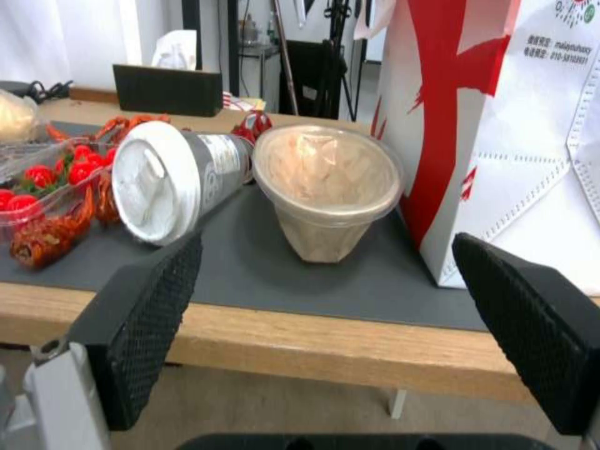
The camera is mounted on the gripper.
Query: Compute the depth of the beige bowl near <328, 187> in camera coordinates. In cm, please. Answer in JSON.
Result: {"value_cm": 37.6}
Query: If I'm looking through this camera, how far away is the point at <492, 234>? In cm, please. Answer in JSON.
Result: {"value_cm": 26.2}
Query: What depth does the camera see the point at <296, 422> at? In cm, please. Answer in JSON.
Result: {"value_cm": 104.5}
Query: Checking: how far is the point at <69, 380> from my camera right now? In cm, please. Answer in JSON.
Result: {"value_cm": 6.3}
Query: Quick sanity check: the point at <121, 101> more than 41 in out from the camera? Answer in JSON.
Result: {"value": false}
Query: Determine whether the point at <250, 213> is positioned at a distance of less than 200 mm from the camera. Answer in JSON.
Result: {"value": false}
